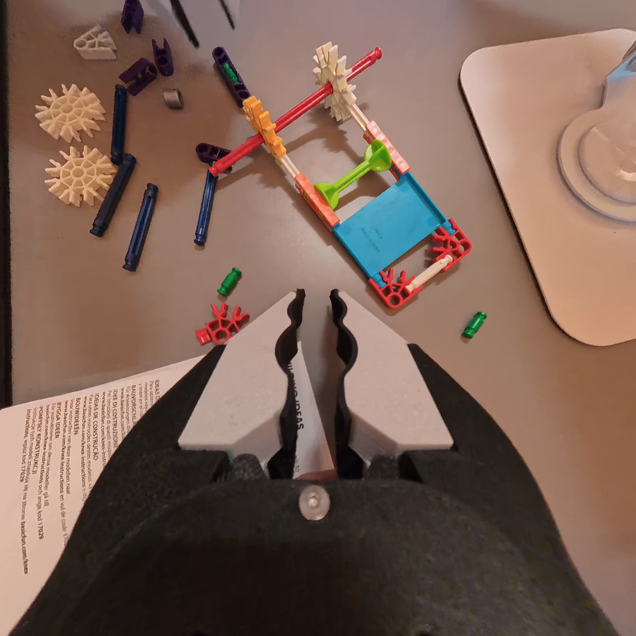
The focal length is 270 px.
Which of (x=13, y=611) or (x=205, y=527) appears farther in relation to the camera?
(x=13, y=611)

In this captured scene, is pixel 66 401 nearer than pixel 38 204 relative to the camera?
Yes

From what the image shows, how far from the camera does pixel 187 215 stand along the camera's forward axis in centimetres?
16.6

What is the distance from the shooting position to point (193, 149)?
0.175 meters

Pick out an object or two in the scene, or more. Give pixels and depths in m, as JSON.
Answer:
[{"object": "pale mat", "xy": [550, 137], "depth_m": 0.188}, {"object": "red connector", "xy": [220, 323], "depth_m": 0.151}, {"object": "printed instruction sheet", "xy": [51, 464], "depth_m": 0.119}, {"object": "partly built model", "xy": [385, 220], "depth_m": 0.165}, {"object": "loose green rod", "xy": [229, 281], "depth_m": 0.154}, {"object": "red axle", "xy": [296, 110], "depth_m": 0.164}]

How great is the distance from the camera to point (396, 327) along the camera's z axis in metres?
0.161

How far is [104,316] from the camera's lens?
15.2 centimetres

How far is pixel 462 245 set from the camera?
165 mm

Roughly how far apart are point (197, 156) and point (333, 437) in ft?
0.626

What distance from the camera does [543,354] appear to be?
0.534ft

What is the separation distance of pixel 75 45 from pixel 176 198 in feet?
0.414

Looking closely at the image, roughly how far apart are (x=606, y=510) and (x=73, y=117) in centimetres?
39.3

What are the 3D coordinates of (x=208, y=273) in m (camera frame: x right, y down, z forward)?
(-0.066, -0.027, 0.161)

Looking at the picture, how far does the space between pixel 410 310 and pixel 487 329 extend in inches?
1.90

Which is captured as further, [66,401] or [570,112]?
[570,112]

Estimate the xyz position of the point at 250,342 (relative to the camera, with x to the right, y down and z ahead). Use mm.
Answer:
(-24, 9, 94)

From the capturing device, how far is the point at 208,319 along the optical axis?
156mm

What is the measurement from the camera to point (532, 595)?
4.0 cm
